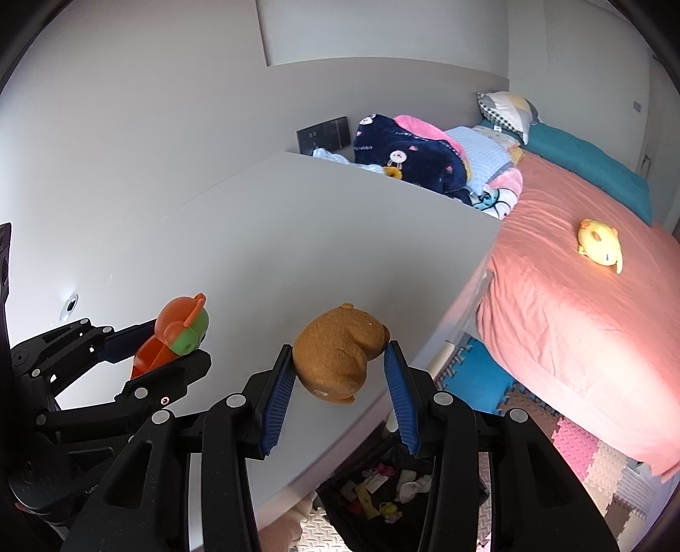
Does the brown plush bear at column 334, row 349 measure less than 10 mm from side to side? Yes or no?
No.
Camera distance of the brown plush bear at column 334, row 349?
0.102 m.
